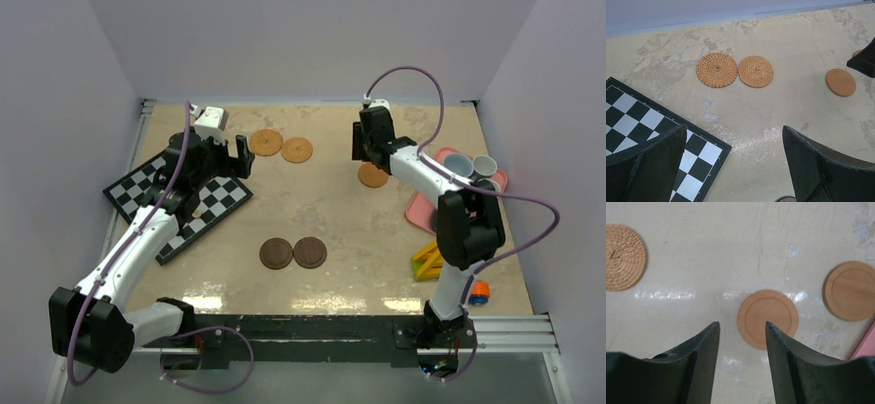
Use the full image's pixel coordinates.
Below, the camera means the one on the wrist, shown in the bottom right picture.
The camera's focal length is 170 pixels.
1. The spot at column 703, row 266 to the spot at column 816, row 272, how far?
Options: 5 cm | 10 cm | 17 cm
17 cm
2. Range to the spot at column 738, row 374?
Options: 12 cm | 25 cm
25 cm
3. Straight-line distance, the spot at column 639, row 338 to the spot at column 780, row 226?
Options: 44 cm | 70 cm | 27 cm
27 cm
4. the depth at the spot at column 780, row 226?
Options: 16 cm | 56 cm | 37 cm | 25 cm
25 cm
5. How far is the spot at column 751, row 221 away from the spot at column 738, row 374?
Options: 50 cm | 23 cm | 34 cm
23 cm
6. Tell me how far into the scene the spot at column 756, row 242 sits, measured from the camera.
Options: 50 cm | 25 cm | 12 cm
25 cm
